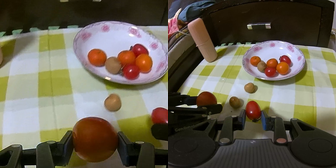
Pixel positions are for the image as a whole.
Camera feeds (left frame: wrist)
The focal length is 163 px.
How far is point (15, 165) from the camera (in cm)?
7.1
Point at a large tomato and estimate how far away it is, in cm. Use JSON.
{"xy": [95, 139], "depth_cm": 12.3}
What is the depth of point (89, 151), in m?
0.12
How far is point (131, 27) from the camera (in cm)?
33.5
